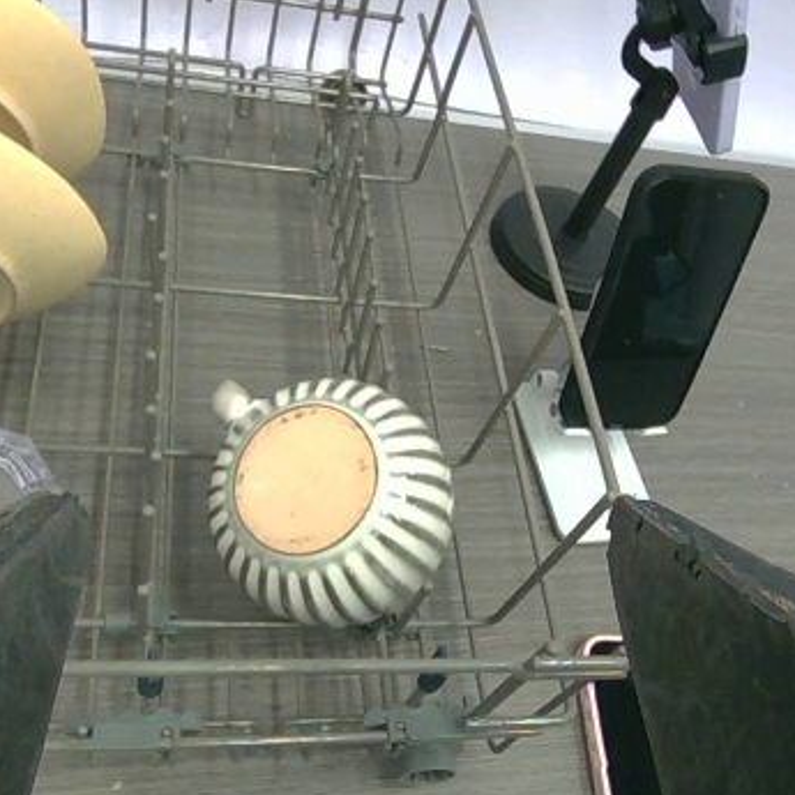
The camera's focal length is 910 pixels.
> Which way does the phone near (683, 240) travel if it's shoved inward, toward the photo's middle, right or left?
Left.
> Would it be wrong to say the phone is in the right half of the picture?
No.
